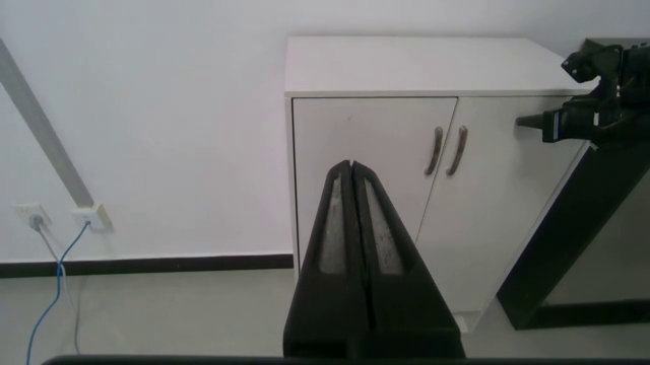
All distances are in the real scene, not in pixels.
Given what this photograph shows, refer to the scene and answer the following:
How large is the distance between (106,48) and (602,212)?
114.2cm

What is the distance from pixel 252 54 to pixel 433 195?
494 millimetres

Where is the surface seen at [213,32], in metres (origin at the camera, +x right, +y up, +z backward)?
(-0.234, 0.327, -0.700)

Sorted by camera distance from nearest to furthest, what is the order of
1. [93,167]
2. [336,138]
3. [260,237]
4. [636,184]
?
[336,138] < [636,184] < [93,167] < [260,237]

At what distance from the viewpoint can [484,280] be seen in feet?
2.95

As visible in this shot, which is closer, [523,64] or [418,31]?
[523,64]

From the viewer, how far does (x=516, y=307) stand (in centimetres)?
103.6

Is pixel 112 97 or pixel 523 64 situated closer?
pixel 523 64

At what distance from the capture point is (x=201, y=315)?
3.534 feet

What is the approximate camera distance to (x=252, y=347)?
1.02m

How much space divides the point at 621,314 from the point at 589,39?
0.96 metres

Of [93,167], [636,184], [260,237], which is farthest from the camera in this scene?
[260,237]

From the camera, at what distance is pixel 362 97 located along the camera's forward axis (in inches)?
19.75

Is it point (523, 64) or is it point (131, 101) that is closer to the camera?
point (523, 64)

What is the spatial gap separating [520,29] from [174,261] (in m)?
1.21

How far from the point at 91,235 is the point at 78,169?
0.28 meters

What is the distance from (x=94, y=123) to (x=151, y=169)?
0.17 meters

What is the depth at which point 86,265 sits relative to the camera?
112.7cm

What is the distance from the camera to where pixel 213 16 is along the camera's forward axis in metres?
0.68

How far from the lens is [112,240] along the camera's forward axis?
108.0 centimetres

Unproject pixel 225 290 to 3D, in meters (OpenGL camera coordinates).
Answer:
(-0.337, -0.356, -1.135)

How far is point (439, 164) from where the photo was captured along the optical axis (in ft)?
2.00

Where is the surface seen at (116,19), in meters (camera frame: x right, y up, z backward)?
(-0.425, 0.342, -0.670)
